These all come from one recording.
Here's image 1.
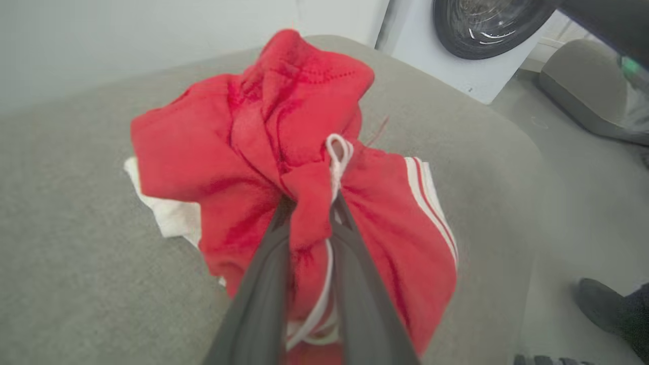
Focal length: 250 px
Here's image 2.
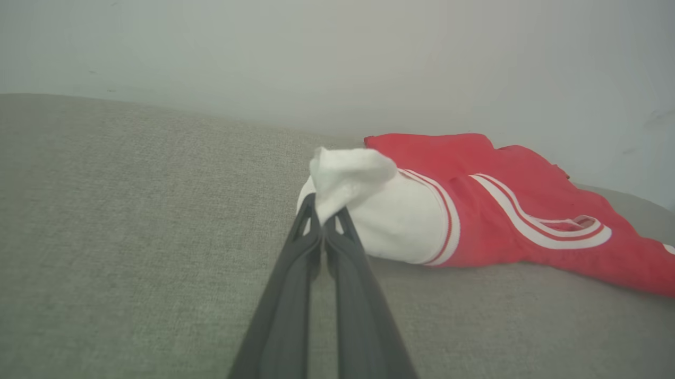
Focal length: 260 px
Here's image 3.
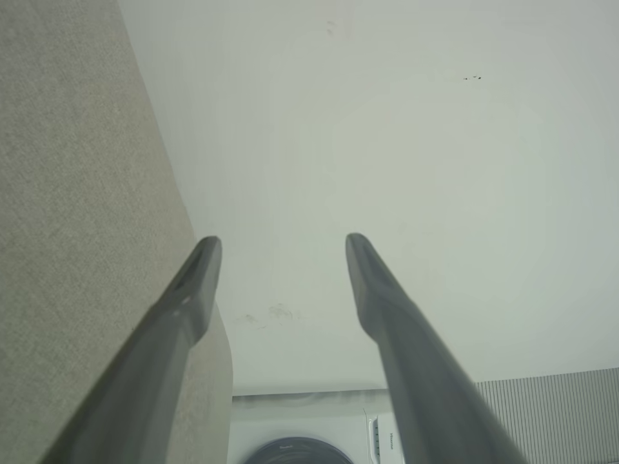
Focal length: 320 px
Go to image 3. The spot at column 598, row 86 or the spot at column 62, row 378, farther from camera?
the spot at column 598, row 86
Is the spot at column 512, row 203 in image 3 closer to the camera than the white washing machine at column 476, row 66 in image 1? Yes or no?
yes
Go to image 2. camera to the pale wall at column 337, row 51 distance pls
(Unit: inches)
roughly 15.2 in
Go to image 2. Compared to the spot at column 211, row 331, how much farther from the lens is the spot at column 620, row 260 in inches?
roughly 3.7 in
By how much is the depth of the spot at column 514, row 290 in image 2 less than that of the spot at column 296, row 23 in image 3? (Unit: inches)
11.3 in
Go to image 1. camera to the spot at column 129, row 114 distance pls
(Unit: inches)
roughly 9.7 in
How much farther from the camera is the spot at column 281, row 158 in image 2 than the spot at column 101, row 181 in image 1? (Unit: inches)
2.5 in
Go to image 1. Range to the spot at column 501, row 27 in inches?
roughly 39.1 in
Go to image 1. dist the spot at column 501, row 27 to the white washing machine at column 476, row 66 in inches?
roughly 10.2 in
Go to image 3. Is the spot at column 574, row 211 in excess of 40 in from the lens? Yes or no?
no
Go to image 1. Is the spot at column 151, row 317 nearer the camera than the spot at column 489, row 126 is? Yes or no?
yes
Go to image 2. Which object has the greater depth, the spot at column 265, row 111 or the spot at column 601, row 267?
the spot at column 265, row 111
